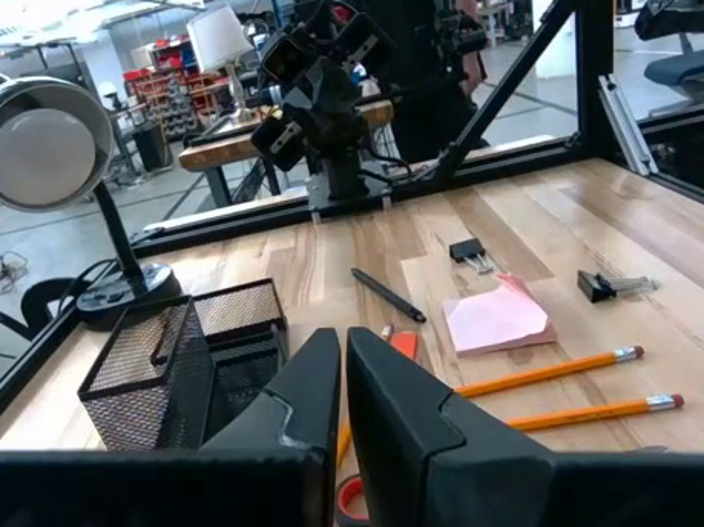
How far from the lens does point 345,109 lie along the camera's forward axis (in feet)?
1.988

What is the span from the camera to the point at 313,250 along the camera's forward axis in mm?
644

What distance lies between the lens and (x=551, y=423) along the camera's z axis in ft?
1.022

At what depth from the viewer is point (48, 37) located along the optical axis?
4.077 m

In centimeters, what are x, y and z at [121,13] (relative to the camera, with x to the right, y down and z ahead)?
(-201.4, -219.5, 415.9)

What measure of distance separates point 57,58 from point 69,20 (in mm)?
360

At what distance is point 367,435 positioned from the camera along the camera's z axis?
0.278 ft

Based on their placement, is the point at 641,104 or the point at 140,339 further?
the point at 641,104

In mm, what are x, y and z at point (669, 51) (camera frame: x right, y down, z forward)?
(2383, -1605, 3977)

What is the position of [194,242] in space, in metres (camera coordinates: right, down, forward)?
(-0.253, -0.033, 0.772)

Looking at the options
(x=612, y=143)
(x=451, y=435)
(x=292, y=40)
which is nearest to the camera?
(x=451, y=435)

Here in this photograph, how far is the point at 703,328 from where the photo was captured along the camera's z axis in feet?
1.196

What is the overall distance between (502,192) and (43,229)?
471.8 centimetres

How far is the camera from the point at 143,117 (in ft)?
15.104

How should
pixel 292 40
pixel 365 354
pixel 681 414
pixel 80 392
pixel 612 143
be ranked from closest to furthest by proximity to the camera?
pixel 365 354 → pixel 80 392 → pixel 681 414 → pixel 292 40 → pixel 612 143

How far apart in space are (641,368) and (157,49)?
485.5 cm

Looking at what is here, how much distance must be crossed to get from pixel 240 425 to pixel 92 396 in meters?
0.245

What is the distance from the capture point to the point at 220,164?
174.2cm

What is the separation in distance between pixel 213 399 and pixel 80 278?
392 millimetres

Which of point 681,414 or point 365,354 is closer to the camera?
point 365,354

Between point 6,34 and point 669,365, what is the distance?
205.76 inches

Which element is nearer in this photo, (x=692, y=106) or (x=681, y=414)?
(x=681, y=414)

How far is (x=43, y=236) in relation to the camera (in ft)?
13.439
